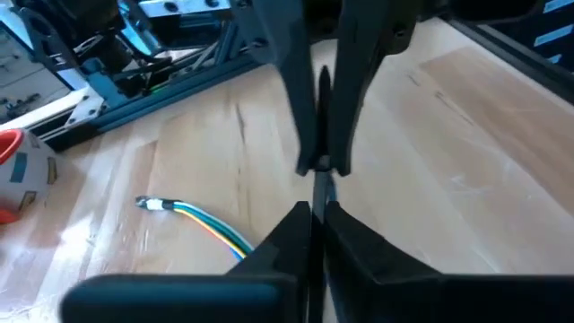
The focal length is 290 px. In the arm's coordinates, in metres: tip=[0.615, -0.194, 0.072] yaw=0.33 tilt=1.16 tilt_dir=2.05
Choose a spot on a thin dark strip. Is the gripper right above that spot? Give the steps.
Thin dark strip: at (320, 183)
Spot straight below the gripper: (315, 214)
Gap right in the image ≈ 0.007 m
Gap up in the image ≈ 0.001 m
Image right, in the arm's axes = (cos(yaw), sin(yaw)) = (cos(0.33), sin(0.33)) = (0.946, 0.324)
Image up, in the arm's axes = (-sin(yaw), cos(yaw)) = (-0.324, 0.946)
Move = gap right · image right + gap up · image up = 0.007 · (0.946, 0.324) + 0.001 · (-0.324, 0.946) = (0.006, 0.003) m
New position = tip + move = (0.615, -0.194) + (0.006, 0.003) = (0.621, -0.191) m
Distance to move = √(0.006² + 0.003²) = 0.007 m
Lined up (within 0.02 m)? 0.007 < 0.02, so yes
